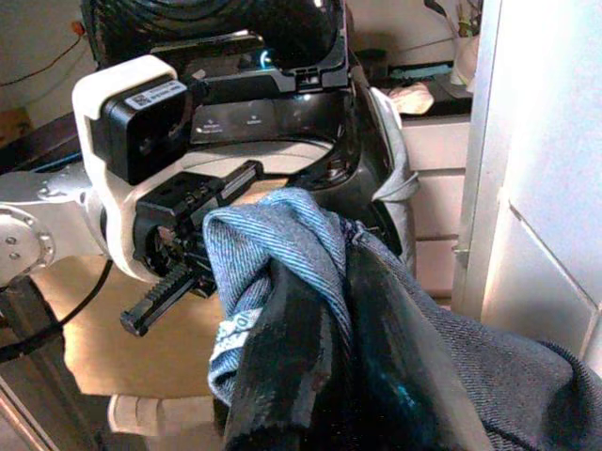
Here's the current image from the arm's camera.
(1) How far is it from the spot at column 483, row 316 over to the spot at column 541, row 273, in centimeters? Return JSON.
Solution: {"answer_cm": 13.4}
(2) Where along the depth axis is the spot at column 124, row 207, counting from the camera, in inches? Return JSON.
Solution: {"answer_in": 7.3}
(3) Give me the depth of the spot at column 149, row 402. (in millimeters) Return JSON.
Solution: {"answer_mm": 535}
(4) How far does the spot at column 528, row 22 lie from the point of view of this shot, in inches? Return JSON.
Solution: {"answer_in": 8.7}
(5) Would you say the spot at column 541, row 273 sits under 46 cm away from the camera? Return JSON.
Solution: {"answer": true}
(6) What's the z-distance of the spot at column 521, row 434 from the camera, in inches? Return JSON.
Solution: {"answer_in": 3.7}
